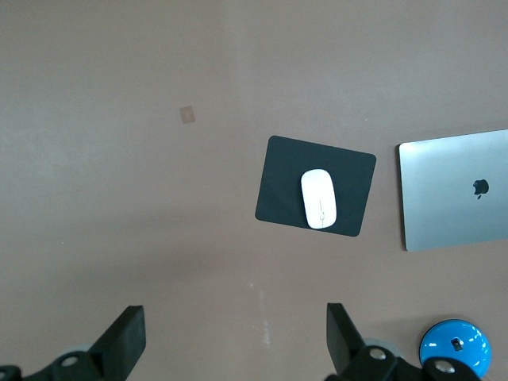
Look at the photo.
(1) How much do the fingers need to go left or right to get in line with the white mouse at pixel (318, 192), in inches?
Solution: 4.9 to the right
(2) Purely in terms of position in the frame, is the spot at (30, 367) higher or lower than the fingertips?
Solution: lower
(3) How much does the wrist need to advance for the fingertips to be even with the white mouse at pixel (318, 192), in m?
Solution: 0.410
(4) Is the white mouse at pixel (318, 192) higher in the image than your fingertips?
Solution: yes
